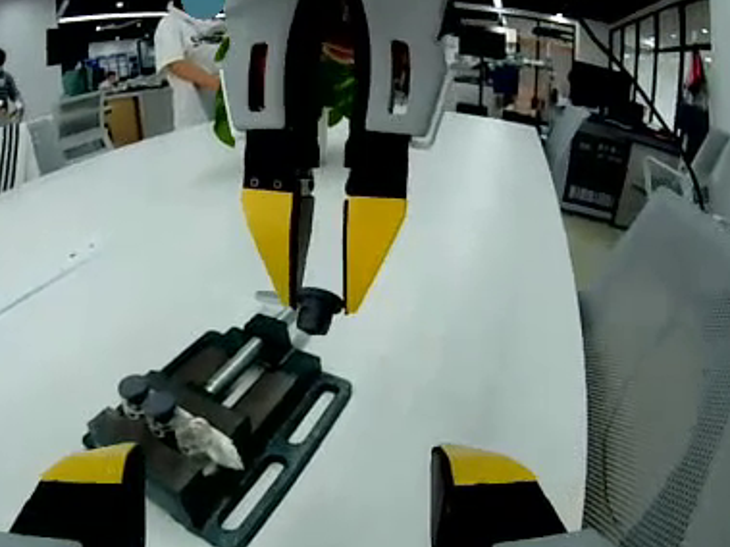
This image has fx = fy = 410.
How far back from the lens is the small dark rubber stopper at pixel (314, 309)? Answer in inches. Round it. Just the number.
6

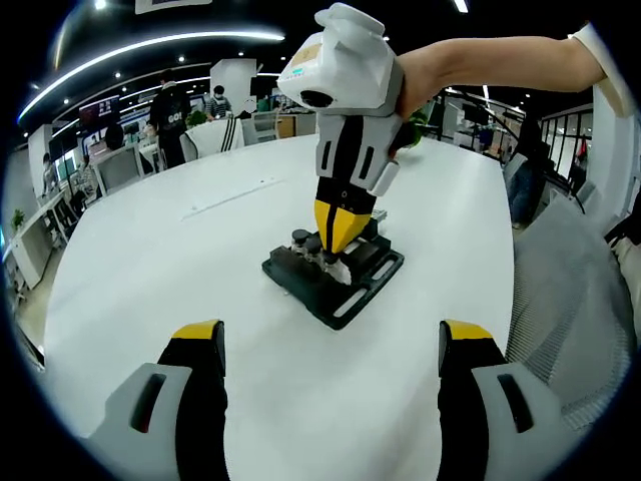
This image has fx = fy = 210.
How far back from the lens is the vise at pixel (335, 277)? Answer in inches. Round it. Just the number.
8

